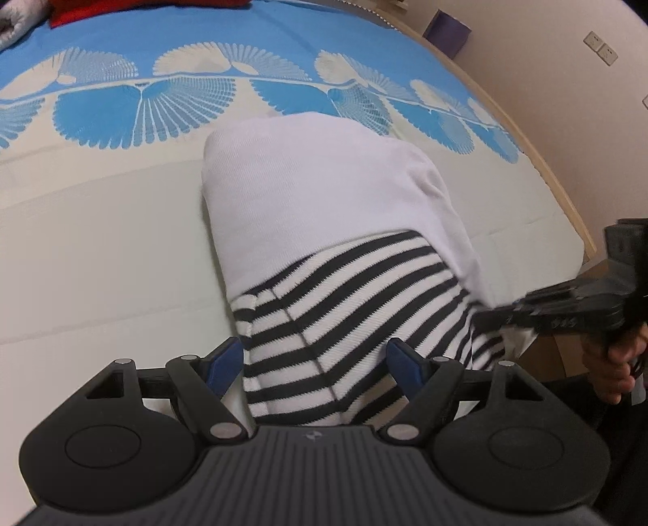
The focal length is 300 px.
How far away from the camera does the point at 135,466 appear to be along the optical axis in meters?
0.043

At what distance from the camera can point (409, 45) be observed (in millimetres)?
904

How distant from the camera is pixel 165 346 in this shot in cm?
19.3

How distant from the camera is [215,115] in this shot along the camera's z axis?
1.085 ft

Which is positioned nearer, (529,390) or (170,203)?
(529,390)

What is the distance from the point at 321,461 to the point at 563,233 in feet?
3.092

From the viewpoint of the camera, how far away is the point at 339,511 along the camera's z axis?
0.039 m

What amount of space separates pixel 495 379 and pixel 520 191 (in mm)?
750

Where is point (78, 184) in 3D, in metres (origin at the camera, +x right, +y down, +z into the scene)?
(-0.235, -0.085, 0.217)

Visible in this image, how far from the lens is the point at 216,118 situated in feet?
1.077

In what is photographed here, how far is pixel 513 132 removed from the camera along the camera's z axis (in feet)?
2.668

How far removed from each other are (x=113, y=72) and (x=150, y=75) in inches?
2.68

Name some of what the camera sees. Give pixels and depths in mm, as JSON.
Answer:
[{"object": "bed cover", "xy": [121, 242], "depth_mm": 213}]

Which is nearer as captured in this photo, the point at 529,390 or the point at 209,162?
the point at 529,390

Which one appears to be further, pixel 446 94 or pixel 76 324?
pixel 446 94

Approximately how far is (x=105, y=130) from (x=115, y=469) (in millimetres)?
363

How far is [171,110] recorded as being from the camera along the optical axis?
1.016 feet

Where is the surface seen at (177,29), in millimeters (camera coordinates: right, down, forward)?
(-290, -499, 419)
